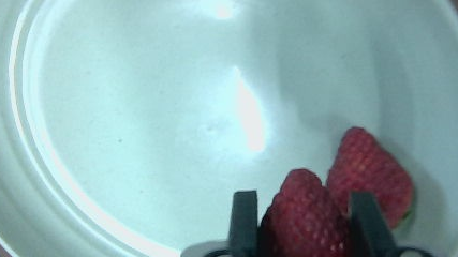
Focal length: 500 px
Along the approach direction, how far is the plate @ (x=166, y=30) past the fingertips? Use a full sentence.
Only counting the approach direction, the plate is forward of the fingertip plane by 33mm.
how much do we translate the arm in the plane normal to the approach direction to target the plate
Use a full sentence.
The gripper is lined up with the plate once it moves 49mm left and 58mm up.
